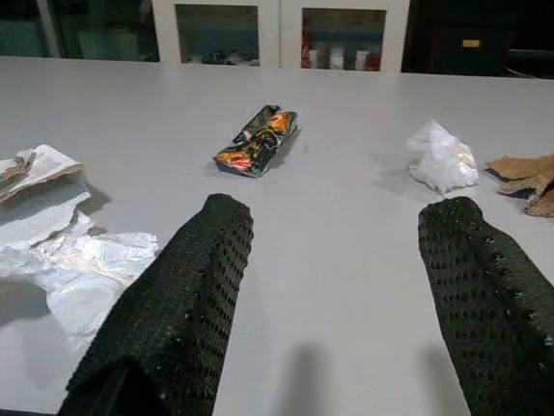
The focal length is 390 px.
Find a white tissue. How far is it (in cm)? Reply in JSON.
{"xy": [442, 164], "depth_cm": 30.5}
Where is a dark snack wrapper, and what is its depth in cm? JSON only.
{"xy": [249, 152], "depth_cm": 32.5}
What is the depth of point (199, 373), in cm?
6.5
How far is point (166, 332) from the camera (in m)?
0.057
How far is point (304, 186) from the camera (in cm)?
30.5
